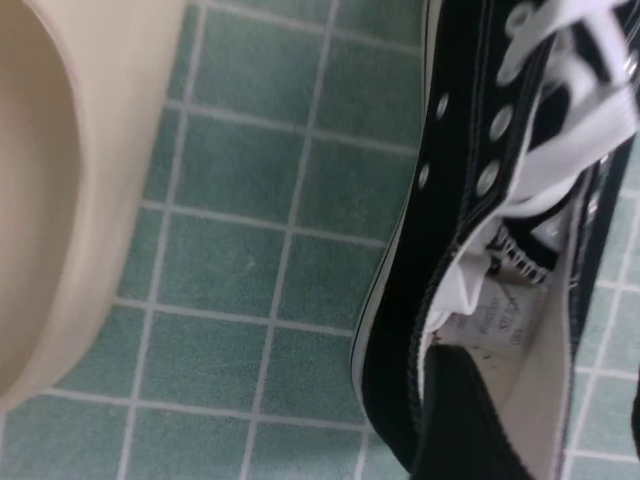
The range from the camera to the surface at (x=474, y=101) is 17.2 centimetres.
Measured point to point, the surface at (x=235, y=316) and the surface at (x=613, y=395) are 17.0 centimetres apart.
The nearer to the camera, of the surface at (x=498, y=250) and the surface at (x=613, y=395), is the surface at (x=498, y=250).
